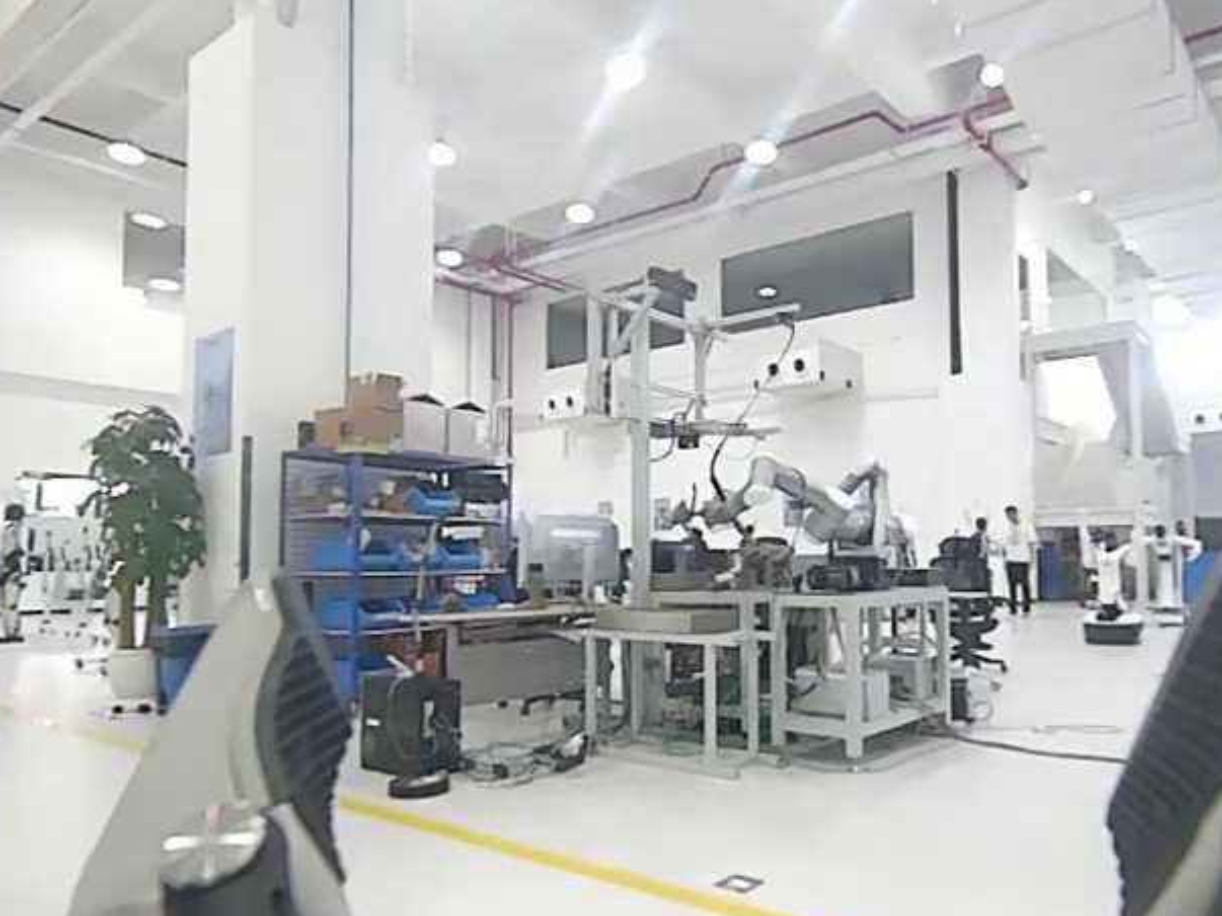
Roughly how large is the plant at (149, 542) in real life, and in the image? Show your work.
Actual size: about 115.9 cm
Edges: (126, 413), (163, 614)
Apparent size = sqrt((163 - 126)^2 + (614 - 413)^2) = 204 px
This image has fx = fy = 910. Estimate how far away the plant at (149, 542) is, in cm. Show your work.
Depth = focal length * actual size / apparent size = 910 * 115.9 / 204 = 517.0 cm
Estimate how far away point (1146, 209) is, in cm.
720.4
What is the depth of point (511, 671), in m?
4.480
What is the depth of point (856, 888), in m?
2.715
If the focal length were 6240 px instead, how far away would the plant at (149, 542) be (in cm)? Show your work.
Depth = focal length * actual size / apparent size = 6240 * 115.9 / 204 = 3545.2 cm
